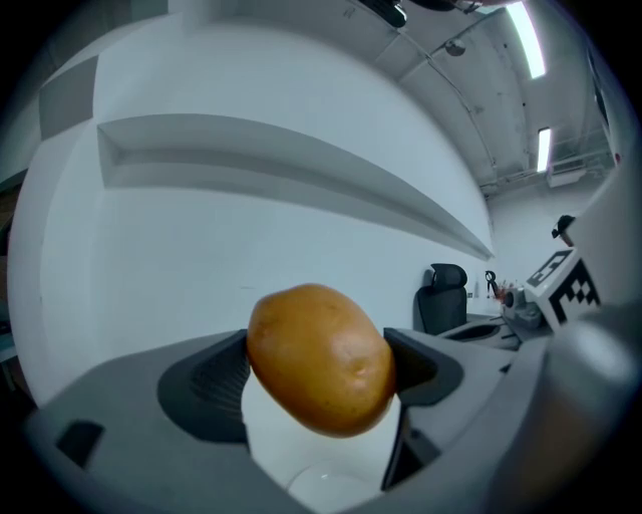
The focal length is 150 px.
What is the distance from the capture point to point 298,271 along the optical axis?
1.579ft

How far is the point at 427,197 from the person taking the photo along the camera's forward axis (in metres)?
0.65

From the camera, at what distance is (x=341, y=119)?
432 mm

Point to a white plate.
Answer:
[323,484]

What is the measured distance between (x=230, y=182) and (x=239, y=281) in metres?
0.31

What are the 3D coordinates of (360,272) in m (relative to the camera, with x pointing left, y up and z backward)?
(-0.158, -0.063, -0.593)

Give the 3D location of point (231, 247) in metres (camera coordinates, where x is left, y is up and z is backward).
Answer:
(0.258, 0.027, -0.397)

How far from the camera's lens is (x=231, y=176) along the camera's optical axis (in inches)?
16.00

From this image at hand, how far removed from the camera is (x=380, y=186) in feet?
2.02

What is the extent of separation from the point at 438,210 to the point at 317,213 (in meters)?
0.79

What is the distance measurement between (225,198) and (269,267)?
25.3 centimetres

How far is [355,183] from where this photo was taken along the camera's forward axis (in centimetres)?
60.7

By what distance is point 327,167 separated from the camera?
511mm

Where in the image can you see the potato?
[319,358]

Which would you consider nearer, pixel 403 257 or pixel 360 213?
pixel 360 213

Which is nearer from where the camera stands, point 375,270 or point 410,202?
point 375,270

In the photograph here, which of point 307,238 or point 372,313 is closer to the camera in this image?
point 307,238

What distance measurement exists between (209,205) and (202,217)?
0.04m

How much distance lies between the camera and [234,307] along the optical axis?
0.38 metres
